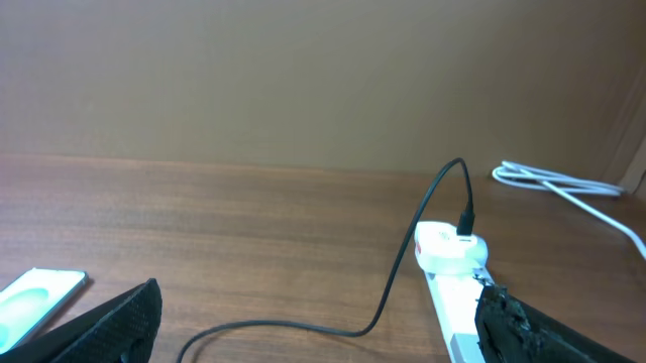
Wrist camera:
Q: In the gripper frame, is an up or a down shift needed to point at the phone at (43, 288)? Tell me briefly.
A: Go down.
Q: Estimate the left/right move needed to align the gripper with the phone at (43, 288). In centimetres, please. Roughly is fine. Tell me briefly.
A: Around 28 centimetres left.
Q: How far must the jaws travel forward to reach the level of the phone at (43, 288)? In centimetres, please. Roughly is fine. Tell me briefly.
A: 18 centimetres or so.
